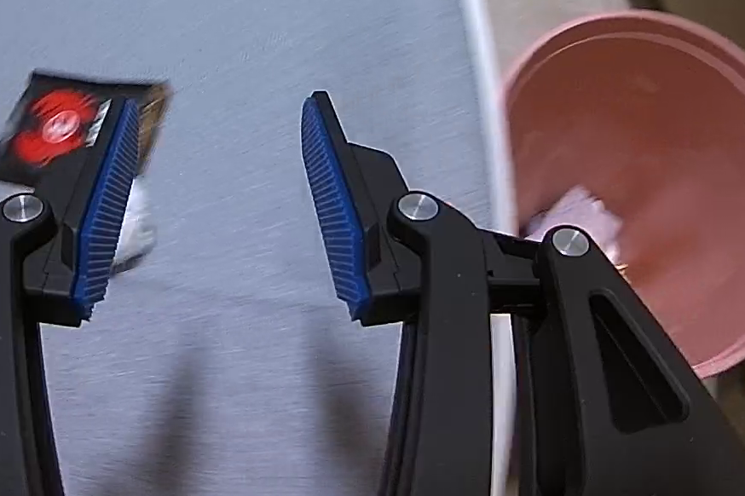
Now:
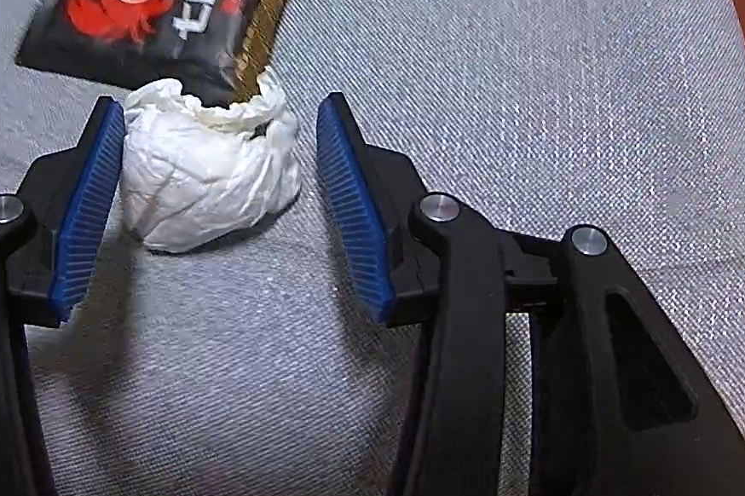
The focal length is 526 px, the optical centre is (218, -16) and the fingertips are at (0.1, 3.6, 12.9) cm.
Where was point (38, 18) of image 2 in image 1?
[0, 147]
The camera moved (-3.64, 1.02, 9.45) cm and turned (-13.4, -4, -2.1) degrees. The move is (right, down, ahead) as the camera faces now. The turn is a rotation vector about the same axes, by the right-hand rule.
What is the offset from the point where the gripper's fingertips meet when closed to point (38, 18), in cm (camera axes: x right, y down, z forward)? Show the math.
Match in image 1: (0, 147)
Lens distortion: too large to triangulate
Depth by eye: about 17.7 cm
Right of the camera: about -6.3 cm
Down from the camera: about 1.2 cm
From the fingertips = (right, down, depth) - fingertips = (-6.3, 1.2, 17.7) - (0.1, 3.6, 12.9) = (-6.4, -2.4, 4.8) cm
Is that point where the fingertips would close? no
